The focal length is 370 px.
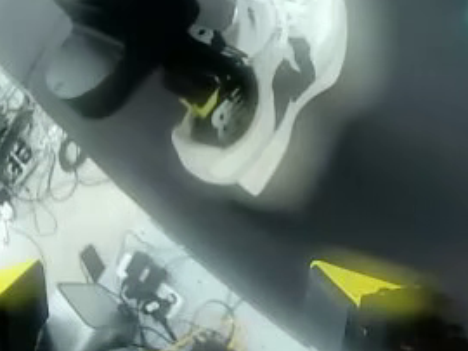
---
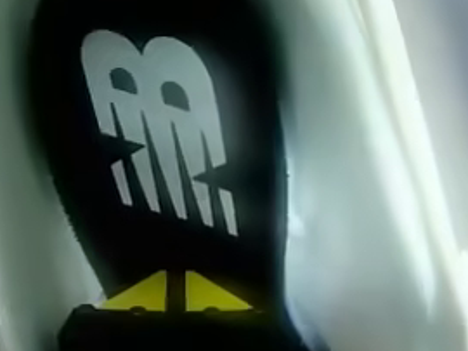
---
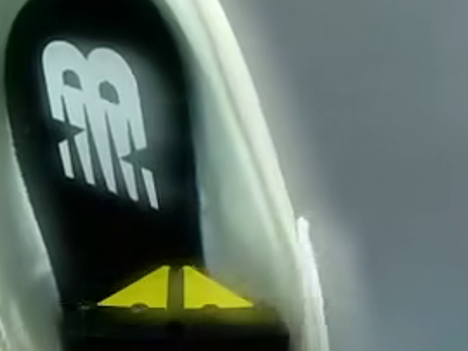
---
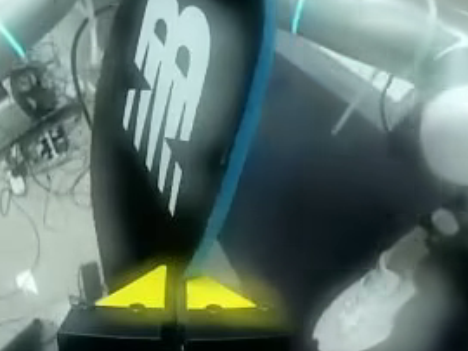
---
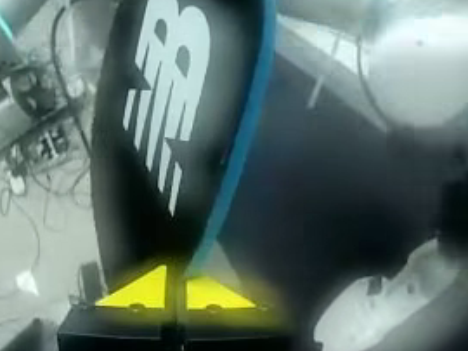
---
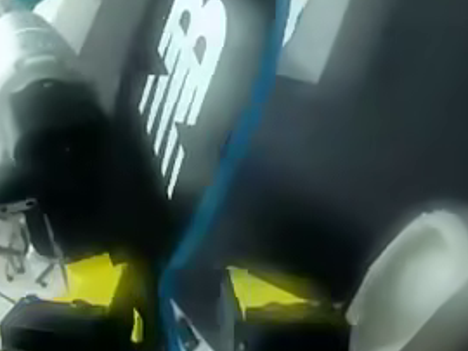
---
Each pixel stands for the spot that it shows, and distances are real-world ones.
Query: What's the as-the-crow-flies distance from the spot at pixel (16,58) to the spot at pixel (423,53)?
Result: 469 millimeters.
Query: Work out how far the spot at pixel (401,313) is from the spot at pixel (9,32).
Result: 461 millimeters.
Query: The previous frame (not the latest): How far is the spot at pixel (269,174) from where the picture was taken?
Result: 736 millimeters.
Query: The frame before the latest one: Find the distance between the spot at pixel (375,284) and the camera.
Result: 565 millimeters.
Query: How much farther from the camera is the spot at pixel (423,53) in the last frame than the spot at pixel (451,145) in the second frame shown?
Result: 276 millimeters.
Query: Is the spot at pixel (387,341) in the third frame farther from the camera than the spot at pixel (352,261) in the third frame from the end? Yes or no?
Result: No.
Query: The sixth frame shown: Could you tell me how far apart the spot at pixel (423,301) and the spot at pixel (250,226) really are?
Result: 283 millimeters.
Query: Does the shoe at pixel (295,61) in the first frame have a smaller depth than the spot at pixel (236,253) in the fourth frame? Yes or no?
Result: Yes.
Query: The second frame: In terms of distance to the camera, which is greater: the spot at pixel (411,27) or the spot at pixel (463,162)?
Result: The spot at pixel (463,162).
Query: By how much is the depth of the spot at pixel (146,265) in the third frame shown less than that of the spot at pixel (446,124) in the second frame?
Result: 23 millimeters.
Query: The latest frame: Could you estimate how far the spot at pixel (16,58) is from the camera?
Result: 233 millimeters.
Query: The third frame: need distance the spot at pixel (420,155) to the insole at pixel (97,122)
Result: 164 millimeters.
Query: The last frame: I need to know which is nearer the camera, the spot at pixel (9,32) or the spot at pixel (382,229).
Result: The spot at pixel (9,32).
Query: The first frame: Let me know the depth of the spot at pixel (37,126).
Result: 1769 millimeters.
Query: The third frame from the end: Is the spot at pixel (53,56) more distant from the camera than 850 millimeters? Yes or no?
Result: Yes.
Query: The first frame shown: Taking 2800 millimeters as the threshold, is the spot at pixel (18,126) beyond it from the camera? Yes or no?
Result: No.
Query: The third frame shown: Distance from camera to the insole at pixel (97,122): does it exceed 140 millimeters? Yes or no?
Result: No.
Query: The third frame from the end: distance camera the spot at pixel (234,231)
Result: 694 millimeters.
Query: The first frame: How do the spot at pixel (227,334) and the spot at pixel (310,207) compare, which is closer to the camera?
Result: The spot at pixel (310,207).
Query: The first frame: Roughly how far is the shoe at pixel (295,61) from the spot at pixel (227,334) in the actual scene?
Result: 909 millimeters.
